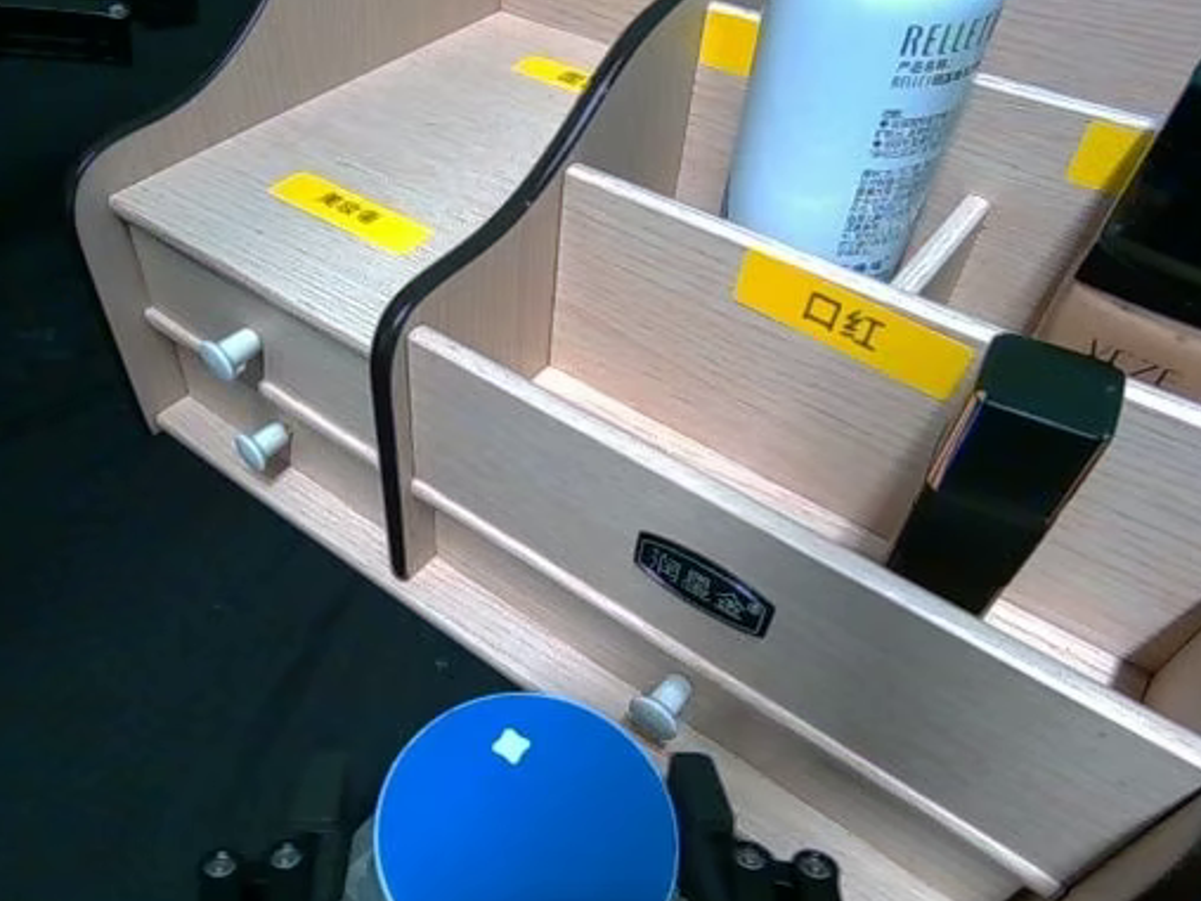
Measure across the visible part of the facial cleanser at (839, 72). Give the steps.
Real span ≈ 4.2 cm
Endpoints: (756, 49), (961, 106)
Span in pixels = √((961 - 756)² + (106 - 49)²) = 213 px
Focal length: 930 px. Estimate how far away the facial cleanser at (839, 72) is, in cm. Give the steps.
Distance from the camera = focal length × real span / span in pixels = 930 × 4.2 / 213 = 18.3 cm
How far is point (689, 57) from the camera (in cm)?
24.0
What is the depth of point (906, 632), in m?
0.154
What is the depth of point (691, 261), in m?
0.209
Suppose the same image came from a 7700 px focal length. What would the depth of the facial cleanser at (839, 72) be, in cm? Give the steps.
Distance from the camera = focal length × real span / span in pixels = 7700 × 4.2 / 213 = 151.8 cm
